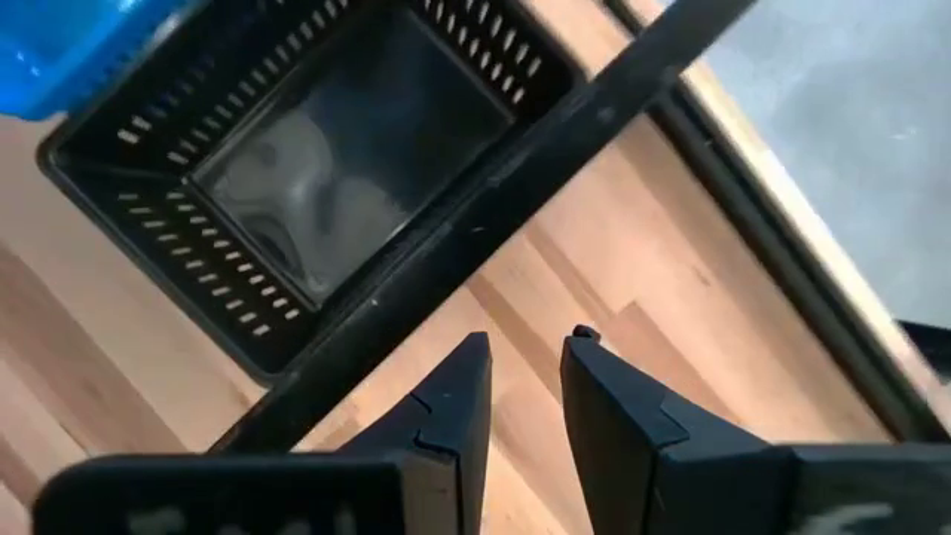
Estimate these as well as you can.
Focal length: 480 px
**Question:** How far must you still advance to be level with the black basket located at (308, 118)?
A) 175 millimeters
B) 273 millimeters
**Answer:** A

**Question:** Estimate the straight-line distance from the gripper tips to the top blue basket located at (91, 34).
A) 59 millimeters
B) 181 millimeters
C) 316 millimeters
D) 103 millimeters
**Answer:** B

**Question:** The gripper should point straight at the black basket located at (308, 118). How far must it move in each in-plane direction?
A) left: 107 millimeters and up: 41 millimeters
B) right: 107 millimeters and down: 41 millimeters
C) right: 107 millimeters and up: 41 millimeters
D) left: 107 millimeters and down: 41 millimeters
**Answer:** A

